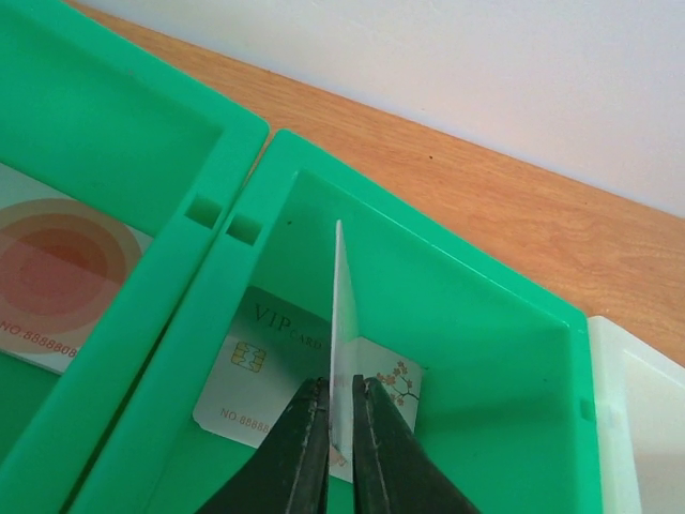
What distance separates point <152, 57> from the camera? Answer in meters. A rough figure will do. 0.11
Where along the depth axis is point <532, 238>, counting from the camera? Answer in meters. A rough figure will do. 0.28
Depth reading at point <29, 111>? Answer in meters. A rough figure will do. 0.12
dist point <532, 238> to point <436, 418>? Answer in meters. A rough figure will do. 0.17
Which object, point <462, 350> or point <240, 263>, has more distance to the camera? point <462, 350>
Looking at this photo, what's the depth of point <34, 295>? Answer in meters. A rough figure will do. 0.13
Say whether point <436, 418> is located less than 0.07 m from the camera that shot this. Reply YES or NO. NO.
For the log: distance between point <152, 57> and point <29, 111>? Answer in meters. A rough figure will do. 0.05
